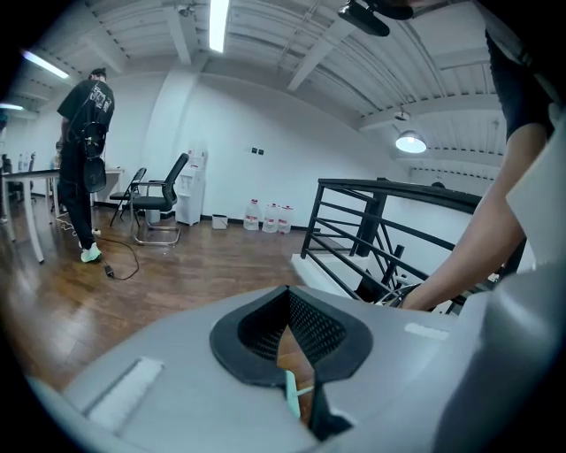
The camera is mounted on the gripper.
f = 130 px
1. Checking: how far is pixel (340, 159) from my camera right now (m)?
2.42 metres
2. Depth reading at pixel (331, 112) (m)?
2.01 metres
3. What's farther from the viewpoint: pixel (332, 152) or pixel (397, 214)?
Pixel (397, 214)
4. What's the distance from my viewpoint to pixel (324, 134) (m)?
2.14 metres
5. dist pixel (340, 159) to pixel (324, 134) (m)?
0.62 metres
6. Which one is more distant from the lens: pixel (263, 198) or pixel (189, 256)?
Pixel (263, 198)
